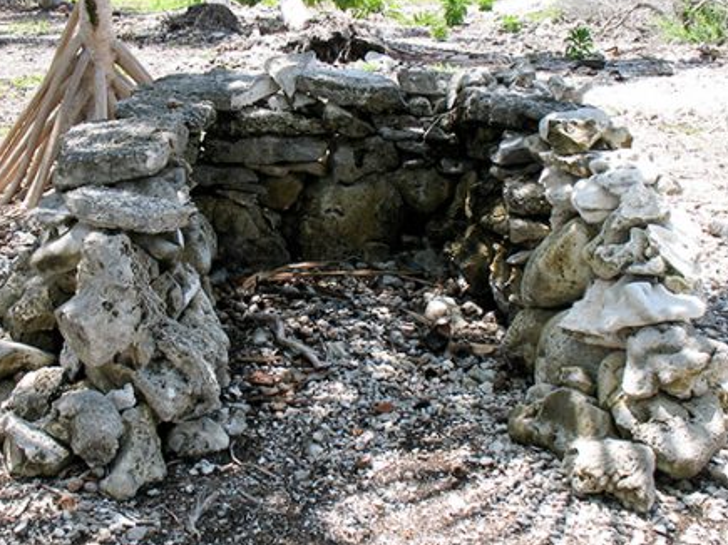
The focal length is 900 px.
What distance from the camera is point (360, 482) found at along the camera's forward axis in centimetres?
319

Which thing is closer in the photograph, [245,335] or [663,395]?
[663,395]

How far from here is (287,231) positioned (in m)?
5.13

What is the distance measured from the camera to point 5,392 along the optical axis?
3.18 m

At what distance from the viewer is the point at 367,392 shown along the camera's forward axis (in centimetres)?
383

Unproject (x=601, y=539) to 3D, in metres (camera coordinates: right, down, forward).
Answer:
(0.76, 0.85, 2.93)

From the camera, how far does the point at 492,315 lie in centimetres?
453

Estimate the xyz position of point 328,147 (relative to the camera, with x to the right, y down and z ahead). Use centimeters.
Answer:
(-20, -69, 500)

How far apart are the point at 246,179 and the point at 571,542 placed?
275 cm

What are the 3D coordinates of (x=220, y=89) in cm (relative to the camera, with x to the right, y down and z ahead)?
(-77, -97, 476)

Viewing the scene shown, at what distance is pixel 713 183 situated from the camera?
19.4 ft

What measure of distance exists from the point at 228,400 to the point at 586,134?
1.85m

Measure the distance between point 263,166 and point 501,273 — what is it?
1.42 meters

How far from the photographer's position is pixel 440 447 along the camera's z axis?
11.3 feet

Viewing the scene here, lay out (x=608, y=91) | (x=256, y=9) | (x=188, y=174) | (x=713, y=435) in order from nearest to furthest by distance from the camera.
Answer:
(x=713, y=435)
(x=188, y=174)
(x=608, y=91)
(x=256, y=9)

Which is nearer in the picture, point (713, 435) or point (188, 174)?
point (713, 435)

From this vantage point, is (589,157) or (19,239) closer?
(589,157)

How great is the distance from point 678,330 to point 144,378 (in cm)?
188

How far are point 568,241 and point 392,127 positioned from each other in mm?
1644

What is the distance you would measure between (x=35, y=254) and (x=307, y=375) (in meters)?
1.28

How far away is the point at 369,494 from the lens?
10.2 ft

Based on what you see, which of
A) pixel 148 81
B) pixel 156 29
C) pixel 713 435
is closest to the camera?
pixel 713 435

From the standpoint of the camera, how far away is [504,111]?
4423 mm
